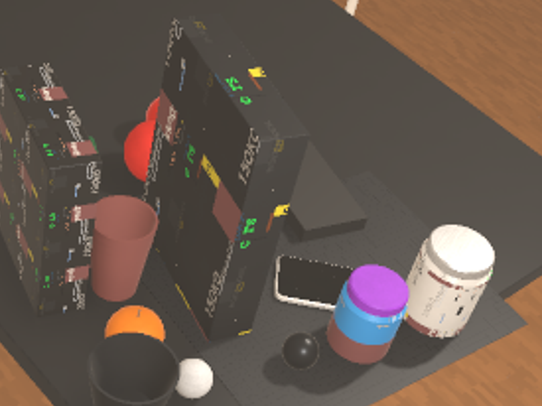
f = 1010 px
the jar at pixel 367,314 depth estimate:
110 cm
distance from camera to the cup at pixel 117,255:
109 cm
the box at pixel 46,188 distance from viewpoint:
98 cm
